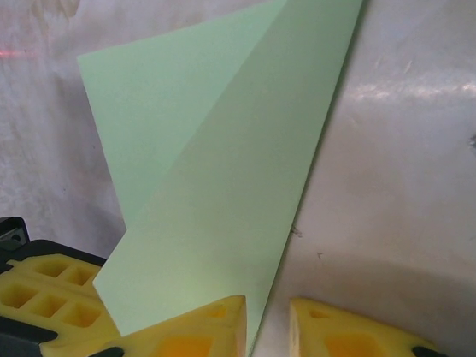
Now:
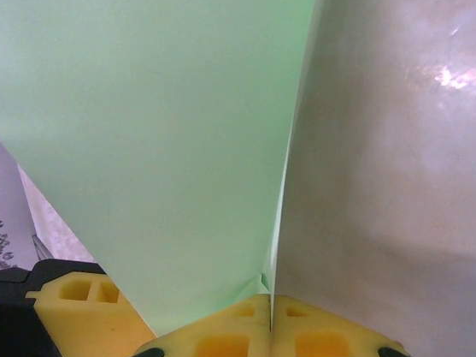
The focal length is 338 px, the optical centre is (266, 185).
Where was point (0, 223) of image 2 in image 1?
out of view
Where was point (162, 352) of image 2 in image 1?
on the gripper
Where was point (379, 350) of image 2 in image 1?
on the gripper
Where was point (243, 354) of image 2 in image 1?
on the gripper
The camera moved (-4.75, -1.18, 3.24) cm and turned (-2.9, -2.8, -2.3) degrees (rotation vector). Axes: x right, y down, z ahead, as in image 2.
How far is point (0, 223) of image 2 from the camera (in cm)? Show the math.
Same point in image 1: out of view, so can't triangulate
Depth by eye ≈ 55.1 cm
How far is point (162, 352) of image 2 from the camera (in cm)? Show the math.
Same point in image 1: it moves with the camera, so can't triangulate
Depth by eye ≈ 6.3 cm
